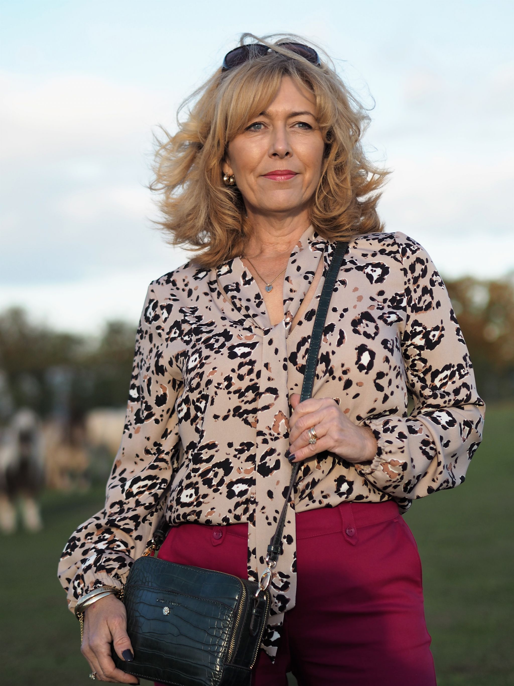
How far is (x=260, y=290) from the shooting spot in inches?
97.3

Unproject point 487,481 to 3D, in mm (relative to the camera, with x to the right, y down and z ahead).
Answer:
(4285, 2575, 13906)

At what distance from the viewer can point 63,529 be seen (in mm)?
11898

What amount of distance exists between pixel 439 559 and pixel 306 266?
6.54m

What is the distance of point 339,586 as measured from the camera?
2.04m

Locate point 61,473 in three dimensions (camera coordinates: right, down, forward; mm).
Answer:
(-4440, 2972, 17000)

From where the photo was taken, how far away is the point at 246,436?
2.19m

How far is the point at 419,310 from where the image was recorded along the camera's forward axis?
229 cm

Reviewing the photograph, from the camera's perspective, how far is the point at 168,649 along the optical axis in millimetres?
1909

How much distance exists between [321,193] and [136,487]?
119cm

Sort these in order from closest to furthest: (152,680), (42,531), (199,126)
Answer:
(152,680)
(199,126)
(42,531)

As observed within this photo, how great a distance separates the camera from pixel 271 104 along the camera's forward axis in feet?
8.20

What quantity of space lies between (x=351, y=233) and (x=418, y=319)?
0.42 meters

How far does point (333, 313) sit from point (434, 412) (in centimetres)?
42

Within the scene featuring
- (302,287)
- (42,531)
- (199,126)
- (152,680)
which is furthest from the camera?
(42,531)

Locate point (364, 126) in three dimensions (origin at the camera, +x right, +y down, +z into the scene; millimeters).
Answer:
(399, -805, 2789)

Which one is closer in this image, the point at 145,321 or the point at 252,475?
the point at 252,475

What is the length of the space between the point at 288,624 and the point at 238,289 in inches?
41.4

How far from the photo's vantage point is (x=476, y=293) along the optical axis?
6122 cm

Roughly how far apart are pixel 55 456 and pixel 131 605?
15486mm

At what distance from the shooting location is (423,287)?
2.31m

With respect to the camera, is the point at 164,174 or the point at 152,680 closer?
the point at 152,680

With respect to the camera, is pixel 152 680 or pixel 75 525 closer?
pixel 152 680
